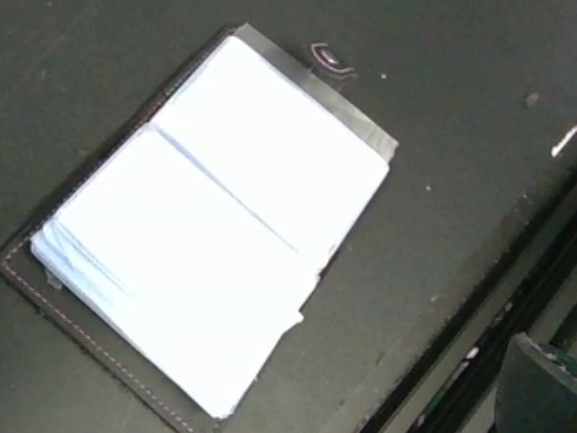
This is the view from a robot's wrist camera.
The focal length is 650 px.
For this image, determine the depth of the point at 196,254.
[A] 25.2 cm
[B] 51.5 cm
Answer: A
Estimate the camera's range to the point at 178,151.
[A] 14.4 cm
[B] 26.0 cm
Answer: B
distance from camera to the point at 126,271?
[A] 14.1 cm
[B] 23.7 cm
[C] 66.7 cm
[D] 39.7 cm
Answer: B
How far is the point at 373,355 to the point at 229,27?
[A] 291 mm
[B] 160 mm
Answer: B
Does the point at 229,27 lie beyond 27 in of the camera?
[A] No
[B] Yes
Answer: A
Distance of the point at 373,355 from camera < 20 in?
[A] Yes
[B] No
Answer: A
